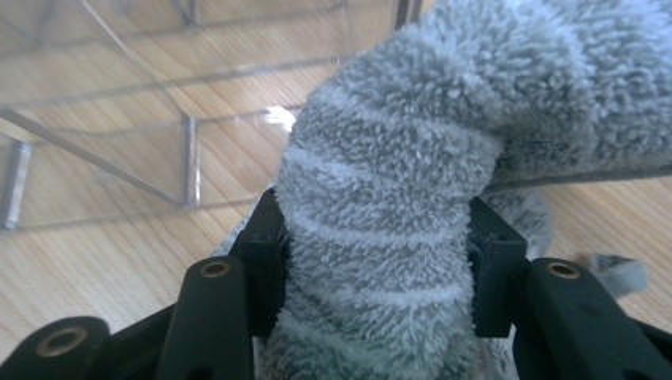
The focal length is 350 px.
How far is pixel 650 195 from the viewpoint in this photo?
13.5 cm

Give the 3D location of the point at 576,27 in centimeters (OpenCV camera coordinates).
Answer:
(4.3, -2.9, 6.1)

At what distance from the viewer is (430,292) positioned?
0.226 feet

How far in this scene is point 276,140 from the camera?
0.500 ft

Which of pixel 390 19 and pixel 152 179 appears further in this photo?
pixel 390 19

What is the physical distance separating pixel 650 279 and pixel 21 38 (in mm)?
307

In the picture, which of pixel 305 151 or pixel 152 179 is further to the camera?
pixel 152 179

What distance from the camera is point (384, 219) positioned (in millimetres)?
71

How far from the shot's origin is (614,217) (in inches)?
5.26

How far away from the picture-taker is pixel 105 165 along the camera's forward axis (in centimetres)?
15.3

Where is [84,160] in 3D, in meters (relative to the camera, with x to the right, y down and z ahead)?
(-0.113, -0.013, 0.155)

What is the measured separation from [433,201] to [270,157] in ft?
0.31

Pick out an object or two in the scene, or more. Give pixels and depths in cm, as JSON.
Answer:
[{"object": "rack", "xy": [119, 159], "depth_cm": 15.4}, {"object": "cloth", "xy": [412, 119], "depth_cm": 6.8}]

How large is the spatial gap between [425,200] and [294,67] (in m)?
0.12

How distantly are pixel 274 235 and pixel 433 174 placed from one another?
3.6 centimetres

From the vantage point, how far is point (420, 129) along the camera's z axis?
6.8 cm

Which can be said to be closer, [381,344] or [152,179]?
[381,344]

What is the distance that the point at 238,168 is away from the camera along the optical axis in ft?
0.49
